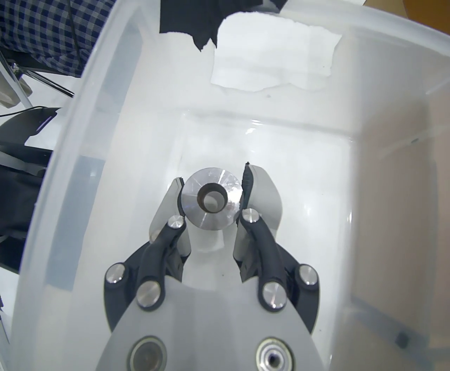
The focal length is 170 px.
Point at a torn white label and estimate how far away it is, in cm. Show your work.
Position in the image: (275, 55)
Endpoints: (217, 45), (331, 65)
Apparent size = √((331 − 217)² + (65 − 45)²) = 116 px
Physical size ≈ 7.1 cm
Depth = focal length × physical size / apparent size = 170 × 7.1 / 116 = 10.4 cm
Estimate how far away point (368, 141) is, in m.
0.141
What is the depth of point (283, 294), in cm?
5.6
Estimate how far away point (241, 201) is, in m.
0.104
